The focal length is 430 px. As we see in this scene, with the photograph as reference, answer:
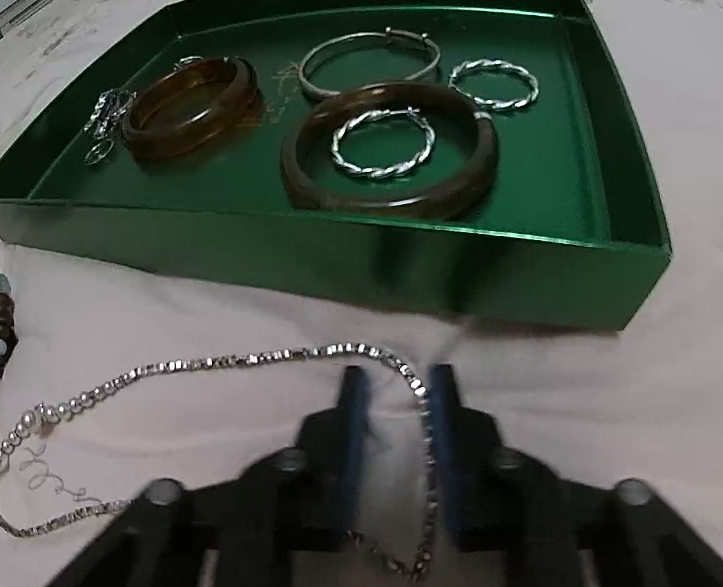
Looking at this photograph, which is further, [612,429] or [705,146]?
[705,146]

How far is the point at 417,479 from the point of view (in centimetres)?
8.9

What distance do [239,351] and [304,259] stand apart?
33mm

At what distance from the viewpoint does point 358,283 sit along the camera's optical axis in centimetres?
10.7

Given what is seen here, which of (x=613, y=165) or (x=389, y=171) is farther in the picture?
(x=389, y=171)

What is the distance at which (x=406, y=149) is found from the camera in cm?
14.5

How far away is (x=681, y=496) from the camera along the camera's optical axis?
71 millimetres

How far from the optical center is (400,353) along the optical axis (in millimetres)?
106

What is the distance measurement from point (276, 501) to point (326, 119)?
13.4cm

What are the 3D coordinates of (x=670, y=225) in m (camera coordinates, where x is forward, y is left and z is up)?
(0.108, -0.099, 0.021)

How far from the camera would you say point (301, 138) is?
0.145 metres

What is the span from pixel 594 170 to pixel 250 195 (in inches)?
4.86

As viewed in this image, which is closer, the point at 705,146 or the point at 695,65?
the point at 705,146

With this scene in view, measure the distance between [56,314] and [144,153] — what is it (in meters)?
0.084

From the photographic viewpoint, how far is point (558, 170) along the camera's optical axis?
13.0cm

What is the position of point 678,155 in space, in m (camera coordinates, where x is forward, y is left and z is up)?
(0.123, -0.121, 0.052)

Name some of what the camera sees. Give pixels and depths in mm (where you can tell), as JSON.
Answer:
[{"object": "green tray", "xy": [474, 277], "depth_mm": 94}, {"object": "silver chain necklace", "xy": [212, 365]}]

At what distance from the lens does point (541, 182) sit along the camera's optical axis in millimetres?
128
